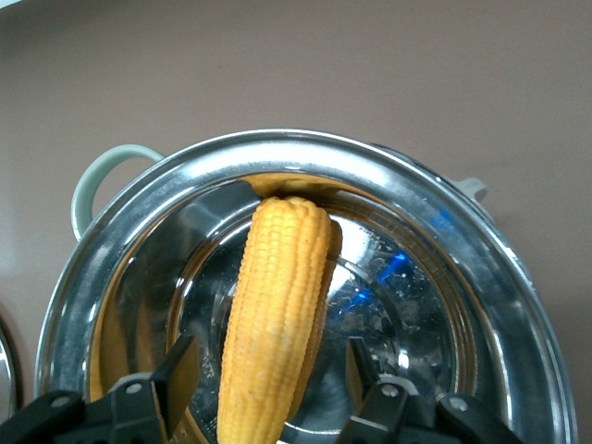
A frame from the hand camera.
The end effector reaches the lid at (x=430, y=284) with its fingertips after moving three inches to the right, one inch up and one inch forward.
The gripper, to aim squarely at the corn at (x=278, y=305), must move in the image up.
